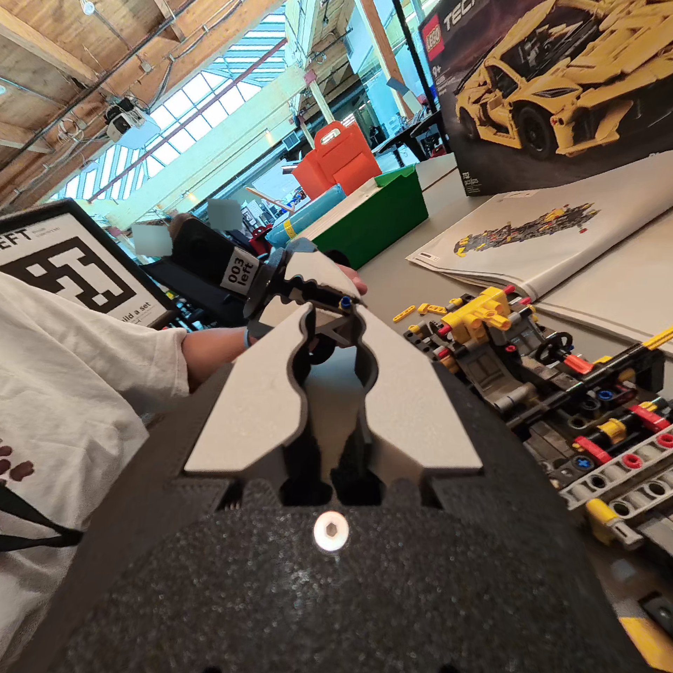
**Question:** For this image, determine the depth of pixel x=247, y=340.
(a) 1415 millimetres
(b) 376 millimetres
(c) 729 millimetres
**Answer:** b

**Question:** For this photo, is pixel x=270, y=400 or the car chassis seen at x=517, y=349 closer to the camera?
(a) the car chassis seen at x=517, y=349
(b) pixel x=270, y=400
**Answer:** b

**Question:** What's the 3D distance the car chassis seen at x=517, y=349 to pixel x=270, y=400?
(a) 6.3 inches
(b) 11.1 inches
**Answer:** a

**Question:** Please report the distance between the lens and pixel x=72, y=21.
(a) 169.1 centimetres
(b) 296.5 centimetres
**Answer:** b

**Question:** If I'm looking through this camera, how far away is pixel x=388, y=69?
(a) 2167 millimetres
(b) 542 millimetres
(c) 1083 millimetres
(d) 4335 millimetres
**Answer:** d

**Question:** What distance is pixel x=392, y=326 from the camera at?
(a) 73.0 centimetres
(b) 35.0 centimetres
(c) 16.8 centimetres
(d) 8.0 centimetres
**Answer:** b

